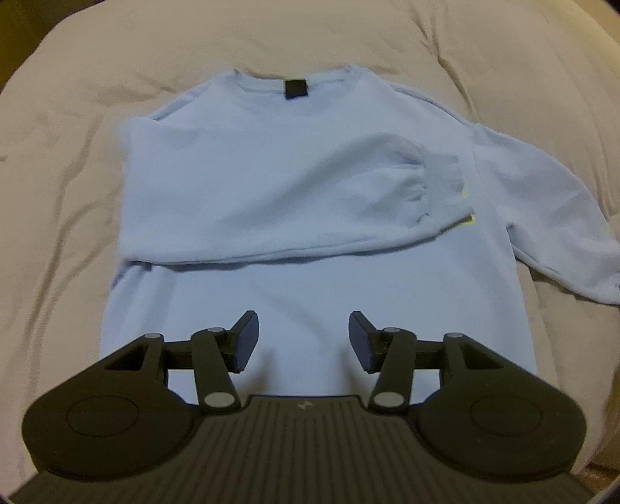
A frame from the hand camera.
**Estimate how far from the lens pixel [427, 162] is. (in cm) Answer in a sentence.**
It's about 30.5 cm away.

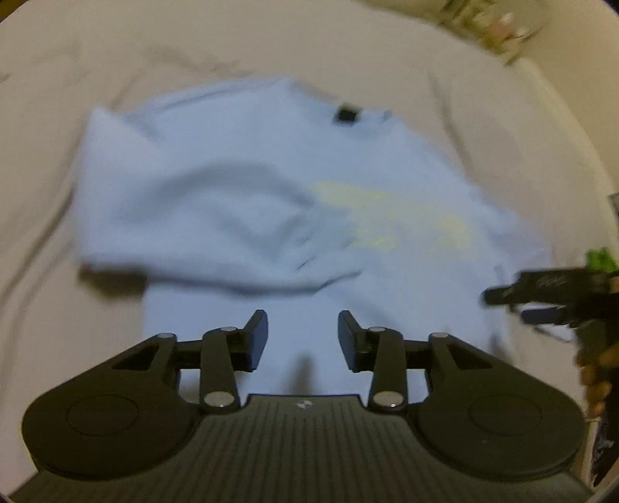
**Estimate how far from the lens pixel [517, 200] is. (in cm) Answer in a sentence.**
It's about 44.9 cm away.

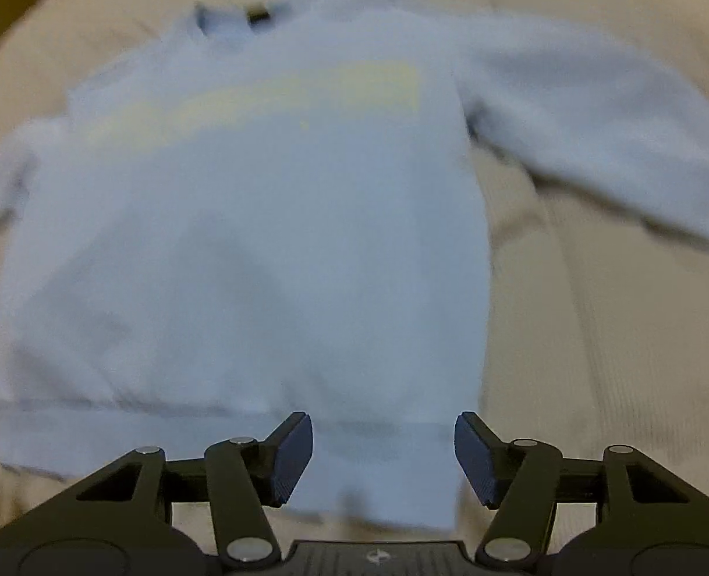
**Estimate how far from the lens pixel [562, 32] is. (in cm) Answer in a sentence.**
It's about 30.3 cm away.

